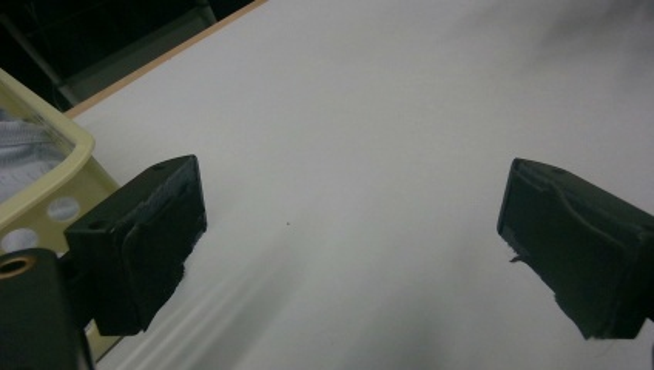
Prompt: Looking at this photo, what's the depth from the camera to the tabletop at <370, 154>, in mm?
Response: 202 mm

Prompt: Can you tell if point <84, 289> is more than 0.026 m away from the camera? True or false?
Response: True

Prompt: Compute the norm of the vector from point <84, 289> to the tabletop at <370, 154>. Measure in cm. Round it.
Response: 16 cm

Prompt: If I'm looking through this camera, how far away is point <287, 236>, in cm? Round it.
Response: 17 cm

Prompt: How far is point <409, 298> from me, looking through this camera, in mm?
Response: 136 mm

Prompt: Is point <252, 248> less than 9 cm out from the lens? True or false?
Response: False

